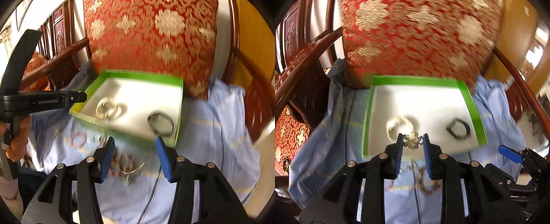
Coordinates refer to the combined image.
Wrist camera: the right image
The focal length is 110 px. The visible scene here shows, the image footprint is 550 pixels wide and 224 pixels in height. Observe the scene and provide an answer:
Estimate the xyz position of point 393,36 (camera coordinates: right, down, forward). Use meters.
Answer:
(-0.040, -0.155, 0.183)

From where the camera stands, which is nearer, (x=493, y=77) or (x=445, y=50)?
(x=445, y=50)

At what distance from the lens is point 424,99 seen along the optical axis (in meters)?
0.328

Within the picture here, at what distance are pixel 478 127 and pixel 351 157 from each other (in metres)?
0.330

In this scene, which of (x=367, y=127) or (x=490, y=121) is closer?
(x=367, y=127)

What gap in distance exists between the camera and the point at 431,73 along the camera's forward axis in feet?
0.884

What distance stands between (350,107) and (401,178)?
0.768 feet

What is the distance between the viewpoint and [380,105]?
29.6 centimetres

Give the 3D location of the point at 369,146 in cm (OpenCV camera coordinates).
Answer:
(-9.2, 7.9, 20.7)

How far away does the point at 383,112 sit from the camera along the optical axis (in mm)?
286

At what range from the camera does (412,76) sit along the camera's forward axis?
0.905ft

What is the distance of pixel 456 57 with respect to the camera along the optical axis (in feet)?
0.742

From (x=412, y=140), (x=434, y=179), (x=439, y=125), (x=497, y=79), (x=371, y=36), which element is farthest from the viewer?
(x=497, y=79)

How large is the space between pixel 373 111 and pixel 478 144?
0.960 ft

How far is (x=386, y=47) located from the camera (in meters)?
0.202

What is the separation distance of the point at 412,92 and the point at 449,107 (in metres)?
0.123

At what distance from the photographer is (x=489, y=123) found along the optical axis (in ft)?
1.017
